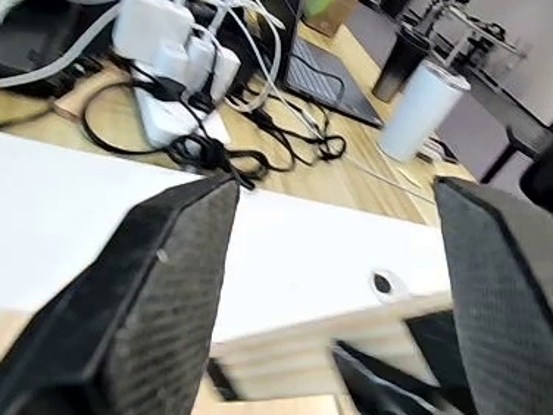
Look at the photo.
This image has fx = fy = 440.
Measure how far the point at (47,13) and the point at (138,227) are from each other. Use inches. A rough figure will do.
roughly 23 in
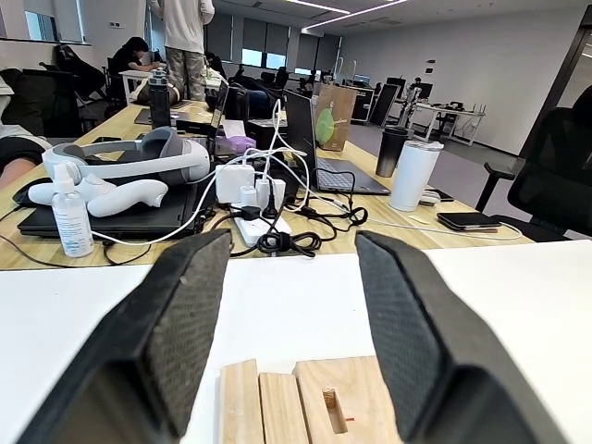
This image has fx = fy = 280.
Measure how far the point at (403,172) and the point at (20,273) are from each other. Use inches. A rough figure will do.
roughly 30 in
